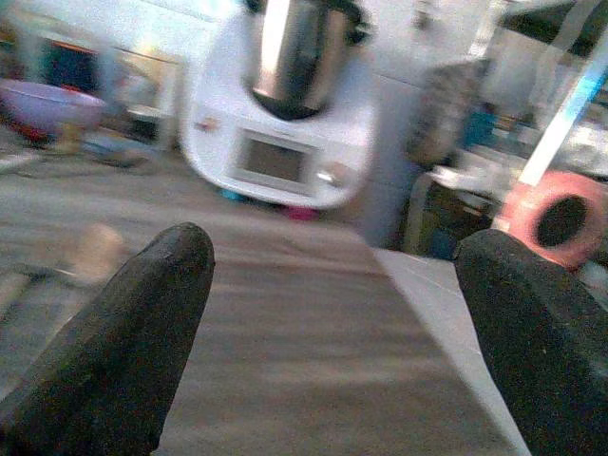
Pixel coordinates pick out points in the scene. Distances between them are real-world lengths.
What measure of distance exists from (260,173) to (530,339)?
1.591ft

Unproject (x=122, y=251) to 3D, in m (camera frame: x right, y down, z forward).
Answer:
(-0.146, 0.022, 0.309)

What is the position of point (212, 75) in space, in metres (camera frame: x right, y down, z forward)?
(-0.130, -0.213, 0.550)

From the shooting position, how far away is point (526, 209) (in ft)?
1.627

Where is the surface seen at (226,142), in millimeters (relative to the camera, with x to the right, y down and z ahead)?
(-107, -114, 535)

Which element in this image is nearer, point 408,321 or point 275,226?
point 408,321

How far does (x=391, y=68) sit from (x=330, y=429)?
28.46 inches

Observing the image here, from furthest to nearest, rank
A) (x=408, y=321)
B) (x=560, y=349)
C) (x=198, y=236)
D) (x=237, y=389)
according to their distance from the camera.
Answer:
1. (x=408, y=321)
2. (x=237, y=389)
3. (x=198, y=236)
4. (x=560, y=349)

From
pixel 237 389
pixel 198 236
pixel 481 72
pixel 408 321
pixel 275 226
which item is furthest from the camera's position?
pixel 481 72

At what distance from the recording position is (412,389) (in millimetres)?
250

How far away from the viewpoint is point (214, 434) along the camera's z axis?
0.179 meters

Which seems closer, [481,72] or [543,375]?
[543,375]

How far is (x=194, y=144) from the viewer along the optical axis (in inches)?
20.57

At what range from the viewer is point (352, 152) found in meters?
0.575

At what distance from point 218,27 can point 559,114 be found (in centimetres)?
48.2

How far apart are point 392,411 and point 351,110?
1.538ft

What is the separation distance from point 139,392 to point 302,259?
1.106 ft

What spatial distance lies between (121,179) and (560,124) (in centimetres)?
56.8

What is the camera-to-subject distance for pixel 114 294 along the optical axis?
67 mm

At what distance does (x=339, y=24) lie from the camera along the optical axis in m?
0.534

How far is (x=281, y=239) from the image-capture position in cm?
43.7

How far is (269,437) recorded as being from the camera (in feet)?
0.609

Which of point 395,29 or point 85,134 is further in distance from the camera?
point 395,29
